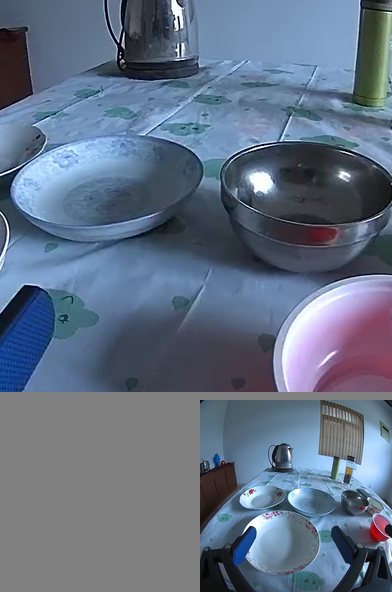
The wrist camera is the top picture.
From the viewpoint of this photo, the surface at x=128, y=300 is 265 millimeters away.
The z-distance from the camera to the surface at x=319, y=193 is 313 millimeters.
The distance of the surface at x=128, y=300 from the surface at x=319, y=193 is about 166 millimeters.
